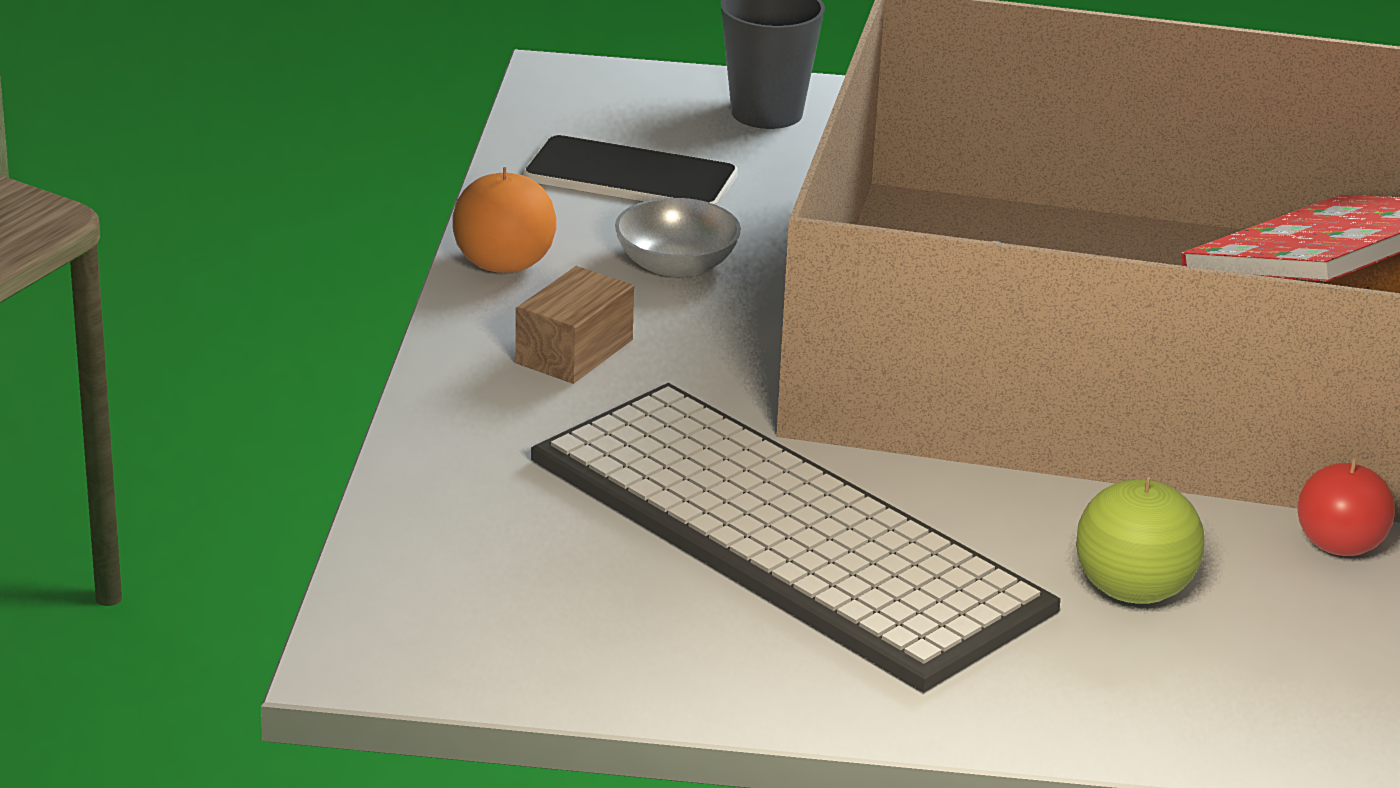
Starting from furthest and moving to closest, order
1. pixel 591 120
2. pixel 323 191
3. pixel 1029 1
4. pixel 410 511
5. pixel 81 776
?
pixel 1029 1 → pixel 323 191 → pixel 81 776 → pixel 591 120 → pixel 410 511

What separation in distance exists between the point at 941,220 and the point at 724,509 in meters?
0.480

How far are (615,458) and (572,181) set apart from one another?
42.6cm

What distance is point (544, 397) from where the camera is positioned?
2213 millimetres

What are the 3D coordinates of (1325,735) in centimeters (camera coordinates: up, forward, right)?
(-20.7, 190.5, 37.9)

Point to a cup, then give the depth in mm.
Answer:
(770, 58), 2553 mm

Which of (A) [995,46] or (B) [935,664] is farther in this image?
(A) [995,46]

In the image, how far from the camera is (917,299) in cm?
210.2

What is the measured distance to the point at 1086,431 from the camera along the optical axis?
2126 mm

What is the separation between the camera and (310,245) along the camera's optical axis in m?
4.062

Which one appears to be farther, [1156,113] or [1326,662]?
[1156,113]

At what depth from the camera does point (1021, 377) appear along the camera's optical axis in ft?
6.941

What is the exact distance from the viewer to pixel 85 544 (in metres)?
3.451

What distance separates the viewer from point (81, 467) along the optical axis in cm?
358.6

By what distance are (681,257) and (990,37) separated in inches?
12.17

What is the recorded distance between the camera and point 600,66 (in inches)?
105.82

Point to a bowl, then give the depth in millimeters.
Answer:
(677, 235), 2412 millimeters

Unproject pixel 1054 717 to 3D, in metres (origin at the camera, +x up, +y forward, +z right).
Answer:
(-0.197, 1.910, 0.215)

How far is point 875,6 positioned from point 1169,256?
297 mm
